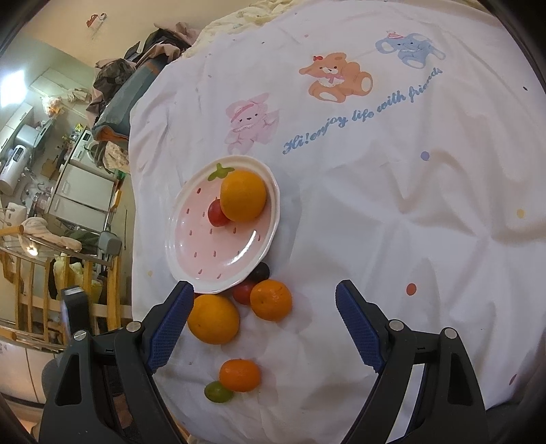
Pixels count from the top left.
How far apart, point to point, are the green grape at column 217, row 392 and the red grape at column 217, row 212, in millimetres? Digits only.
225
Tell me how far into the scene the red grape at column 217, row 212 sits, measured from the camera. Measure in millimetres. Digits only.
273
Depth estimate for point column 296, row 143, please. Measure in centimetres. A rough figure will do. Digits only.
26
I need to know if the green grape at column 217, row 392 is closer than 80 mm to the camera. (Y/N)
N.
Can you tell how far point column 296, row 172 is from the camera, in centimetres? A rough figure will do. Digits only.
25
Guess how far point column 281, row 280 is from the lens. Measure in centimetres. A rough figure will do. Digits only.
22
